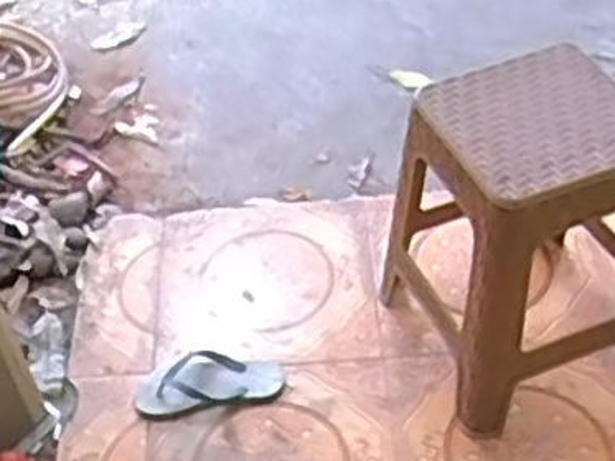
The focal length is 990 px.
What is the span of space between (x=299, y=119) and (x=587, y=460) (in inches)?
37.76

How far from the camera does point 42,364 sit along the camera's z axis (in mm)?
1681

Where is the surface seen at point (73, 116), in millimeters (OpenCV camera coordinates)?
(-525, -257, 2179)

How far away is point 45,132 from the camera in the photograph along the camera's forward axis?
2.119 m

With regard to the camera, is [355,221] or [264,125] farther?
[264,125]

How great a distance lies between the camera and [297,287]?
1787 mm

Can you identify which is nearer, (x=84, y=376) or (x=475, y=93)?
(x=475, y=93)

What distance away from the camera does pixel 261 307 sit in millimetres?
1757

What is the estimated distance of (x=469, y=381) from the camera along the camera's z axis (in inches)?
59.47

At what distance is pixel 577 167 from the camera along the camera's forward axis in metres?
1.307

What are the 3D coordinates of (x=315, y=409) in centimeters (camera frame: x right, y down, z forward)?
(1.3, 28.9, 160.1)

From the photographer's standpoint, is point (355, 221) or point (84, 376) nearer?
point (84, 376)

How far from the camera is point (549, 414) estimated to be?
5.179 ft

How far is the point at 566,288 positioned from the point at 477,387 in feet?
1.050

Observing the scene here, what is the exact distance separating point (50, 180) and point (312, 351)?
68.8cm

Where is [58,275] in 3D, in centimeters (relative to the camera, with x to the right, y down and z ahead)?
(-46.8, 8.5, 182.9)

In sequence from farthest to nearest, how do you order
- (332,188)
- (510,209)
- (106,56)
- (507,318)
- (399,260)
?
(106,56) → (332,188) → (399,260) → (507,318) → (510,209)

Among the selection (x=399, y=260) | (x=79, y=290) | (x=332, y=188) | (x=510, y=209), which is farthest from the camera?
(x=332, y=188)

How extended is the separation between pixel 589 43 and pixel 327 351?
3.464 ft

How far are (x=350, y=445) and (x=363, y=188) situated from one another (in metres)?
0.595

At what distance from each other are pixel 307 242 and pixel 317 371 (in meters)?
0.286

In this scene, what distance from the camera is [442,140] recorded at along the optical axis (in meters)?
1.360

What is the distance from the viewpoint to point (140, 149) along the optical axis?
211.0cm
